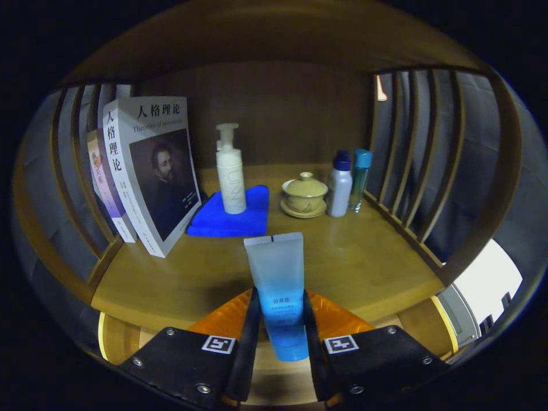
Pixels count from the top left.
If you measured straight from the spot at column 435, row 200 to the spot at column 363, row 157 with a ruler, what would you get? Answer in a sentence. Measured point to point, the spot at column 435, row 200 and the spot at column 363, row 157 are 6.2 inches apart.
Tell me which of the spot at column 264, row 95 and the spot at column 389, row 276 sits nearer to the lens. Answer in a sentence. Between the spot at column 264, row 95 and the spot at column 389, row 276, the one more in the foreground is the spot at column 389, row 276.
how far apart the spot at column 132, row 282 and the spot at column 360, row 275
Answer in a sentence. The Euclidean distance from the spot at column 132, row 282 to the spot at column 360, row 275 measures 12.9 inches.
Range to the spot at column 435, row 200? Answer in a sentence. The spot at column 435, row 200 is at a depth of 7.9 inches.
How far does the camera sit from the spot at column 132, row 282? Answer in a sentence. The range from the camera to the spot at column 132, row 282 is 7.6 inches.
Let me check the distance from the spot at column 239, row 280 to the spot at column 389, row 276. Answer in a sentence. Measured point to point, the spot at column 239, row 280 and the spot at column 389, row 276 are 8.1 inches apart.
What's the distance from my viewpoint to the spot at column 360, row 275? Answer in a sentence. Along the camera's viewing axis, the spot at column 360, row 275 is 8.5 inches out.
